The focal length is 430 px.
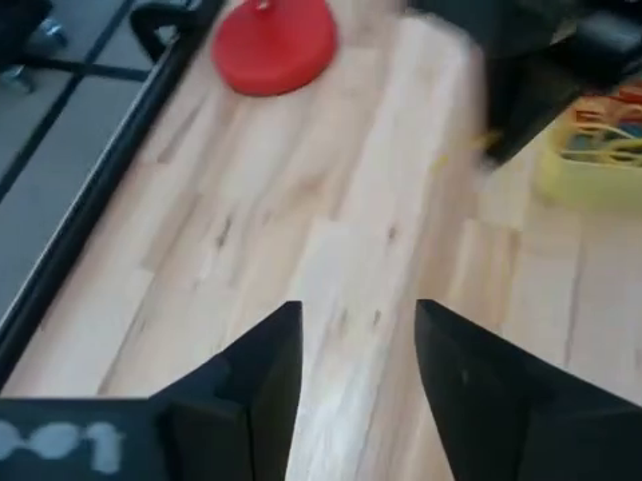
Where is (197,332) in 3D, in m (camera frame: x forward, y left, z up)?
(0.377, 0.108, -0.080)

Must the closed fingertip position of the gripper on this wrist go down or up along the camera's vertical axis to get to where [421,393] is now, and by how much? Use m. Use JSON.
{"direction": "down", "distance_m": 0.093}

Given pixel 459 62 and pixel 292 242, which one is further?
pixel 459 62

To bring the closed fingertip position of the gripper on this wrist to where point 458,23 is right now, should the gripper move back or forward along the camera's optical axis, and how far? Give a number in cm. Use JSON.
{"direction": "forward", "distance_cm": 5.4}

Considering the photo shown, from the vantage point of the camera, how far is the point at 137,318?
39.5 centimetres

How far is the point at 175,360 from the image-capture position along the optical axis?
369mm

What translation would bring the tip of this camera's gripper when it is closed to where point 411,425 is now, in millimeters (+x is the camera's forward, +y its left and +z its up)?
(201, -55, -114)

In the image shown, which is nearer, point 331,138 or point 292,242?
point 292,242

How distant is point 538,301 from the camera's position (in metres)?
0.330

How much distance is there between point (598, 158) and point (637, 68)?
0.850 ft

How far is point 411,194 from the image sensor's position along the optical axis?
393 mm

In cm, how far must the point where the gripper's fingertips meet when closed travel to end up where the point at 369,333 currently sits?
24.5

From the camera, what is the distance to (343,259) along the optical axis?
379 mm

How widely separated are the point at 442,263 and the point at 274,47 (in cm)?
30.1

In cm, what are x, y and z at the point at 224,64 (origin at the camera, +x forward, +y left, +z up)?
(48.8, 10.9, 19.8)

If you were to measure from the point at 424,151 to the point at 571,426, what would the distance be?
1.251ft

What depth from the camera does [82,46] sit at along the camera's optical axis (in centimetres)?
206.2

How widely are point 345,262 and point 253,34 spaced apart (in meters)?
0.296

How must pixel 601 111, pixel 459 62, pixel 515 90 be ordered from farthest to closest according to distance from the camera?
pixel 459 62 → pixel 601 111 → pixel 515 90

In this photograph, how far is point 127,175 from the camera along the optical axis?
473 millimetres

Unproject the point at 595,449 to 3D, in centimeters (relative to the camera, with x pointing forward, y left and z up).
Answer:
(4.7, -3.1, -2.3)

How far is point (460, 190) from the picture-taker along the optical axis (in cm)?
38.5

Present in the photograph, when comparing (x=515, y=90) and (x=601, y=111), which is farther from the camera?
(x=601, y=111)

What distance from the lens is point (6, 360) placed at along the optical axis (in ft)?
1.295

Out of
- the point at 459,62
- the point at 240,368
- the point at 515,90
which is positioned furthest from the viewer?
the point at 459,62

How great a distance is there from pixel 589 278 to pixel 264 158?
311 mm

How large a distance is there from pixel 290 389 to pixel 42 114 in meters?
2.262
